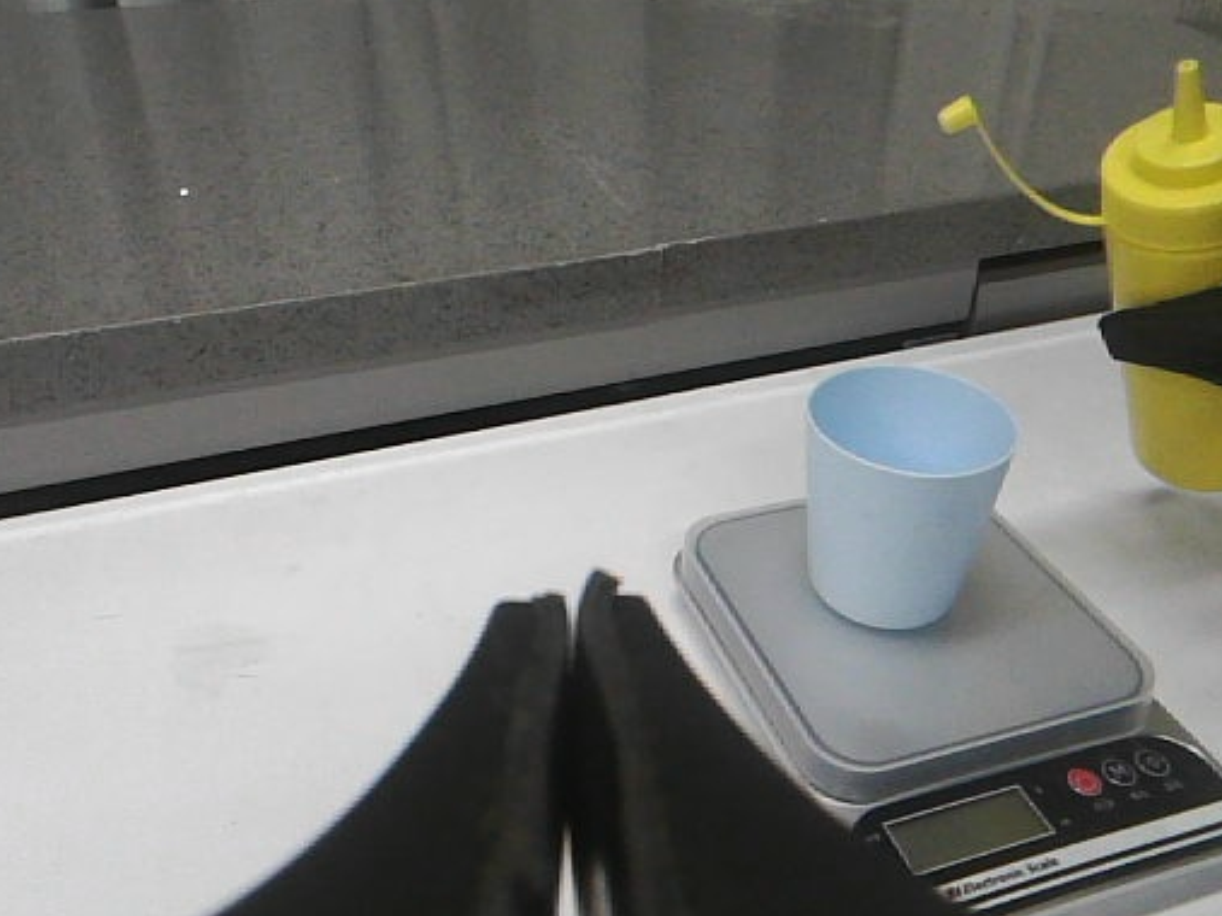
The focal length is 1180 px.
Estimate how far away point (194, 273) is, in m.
0.592
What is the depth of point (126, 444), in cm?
59.1
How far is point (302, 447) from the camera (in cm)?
62.6
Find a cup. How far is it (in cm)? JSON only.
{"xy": [912, 444], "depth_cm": 46.7}
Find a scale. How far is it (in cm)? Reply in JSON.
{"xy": [991, 746], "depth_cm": 41.6}
